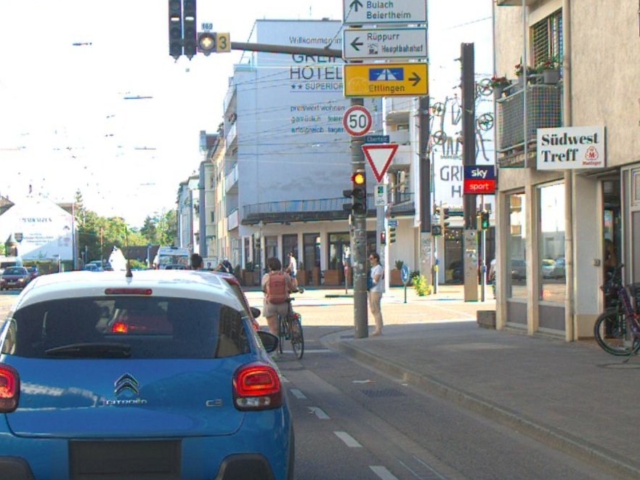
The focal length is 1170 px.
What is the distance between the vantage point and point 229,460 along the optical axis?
5.52 meters

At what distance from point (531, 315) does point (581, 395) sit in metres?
9.35

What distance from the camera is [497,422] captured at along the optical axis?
37.9 ft

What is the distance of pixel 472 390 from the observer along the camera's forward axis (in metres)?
13.2

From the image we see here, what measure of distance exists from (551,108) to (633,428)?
33.6ft

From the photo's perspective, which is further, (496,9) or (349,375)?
(496,9)

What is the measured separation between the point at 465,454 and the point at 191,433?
4.64 meters

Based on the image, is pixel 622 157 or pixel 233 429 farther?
pixel 622 157

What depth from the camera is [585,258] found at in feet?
63.0

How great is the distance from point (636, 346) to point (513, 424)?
5.46 metres

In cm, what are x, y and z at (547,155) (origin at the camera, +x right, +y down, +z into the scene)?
(346, -122, 1817)

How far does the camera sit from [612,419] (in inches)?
414

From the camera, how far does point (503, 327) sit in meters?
23.4

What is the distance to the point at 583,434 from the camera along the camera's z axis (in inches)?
386

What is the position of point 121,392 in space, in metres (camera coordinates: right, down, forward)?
(-0.93, 0.69, 5.47)

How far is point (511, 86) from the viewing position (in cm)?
2081

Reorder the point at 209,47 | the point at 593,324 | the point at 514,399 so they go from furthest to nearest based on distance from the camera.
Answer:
the point at 209,47 → the point at 593,324 → the point at 514,399

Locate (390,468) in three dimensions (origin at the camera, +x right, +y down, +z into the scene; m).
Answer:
(0.54, 1.68, 9.04)

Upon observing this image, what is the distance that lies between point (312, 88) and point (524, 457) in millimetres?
66167

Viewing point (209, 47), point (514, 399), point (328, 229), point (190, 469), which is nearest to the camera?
point (190, 469)

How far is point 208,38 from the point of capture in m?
23.0

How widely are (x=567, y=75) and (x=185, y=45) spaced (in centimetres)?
765

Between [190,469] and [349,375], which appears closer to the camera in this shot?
[190,469]
